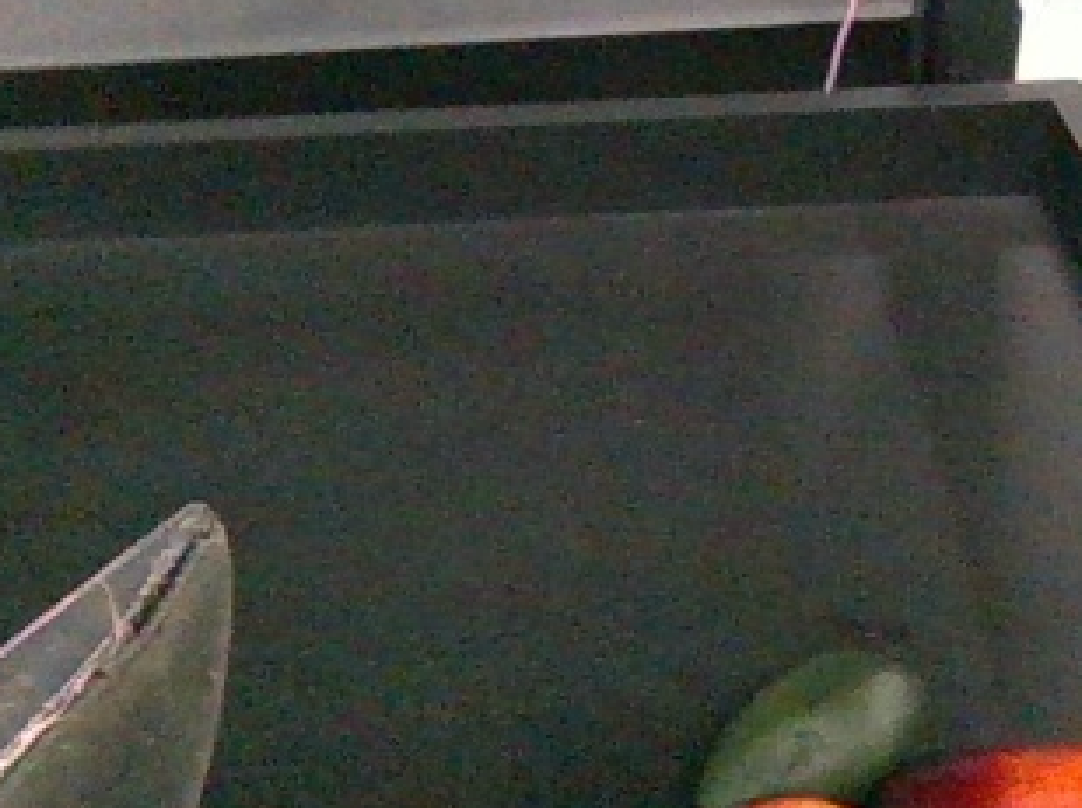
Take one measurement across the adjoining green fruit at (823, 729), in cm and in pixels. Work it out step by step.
Real size ≈ 8.1 cm
Opposite edges: (713, 749), (926, 711)
Size in pixels = sqrt((926 - 713)^2 + (749 - 711)^2) = 216 px
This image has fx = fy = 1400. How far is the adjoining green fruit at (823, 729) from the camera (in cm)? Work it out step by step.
Distance from the camera = focal length * real size / size in pixels = 1400 * 8.1 / 216 = 52.5 cm
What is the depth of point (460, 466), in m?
0.695
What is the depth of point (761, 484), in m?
0.682
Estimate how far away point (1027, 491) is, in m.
0.674
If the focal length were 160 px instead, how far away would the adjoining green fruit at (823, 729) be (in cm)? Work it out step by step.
Distance from the camera = focal length * real size / size in pixels = 160 * 8.1 / 216 = 6.0 cm
